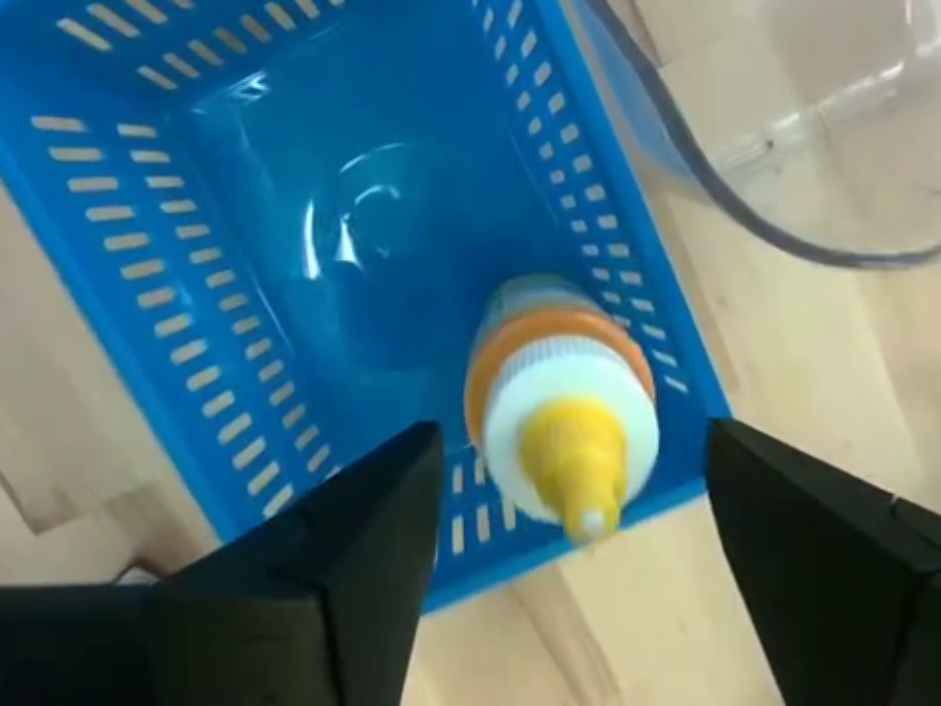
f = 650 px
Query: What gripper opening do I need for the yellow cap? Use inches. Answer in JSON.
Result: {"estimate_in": 0.6}
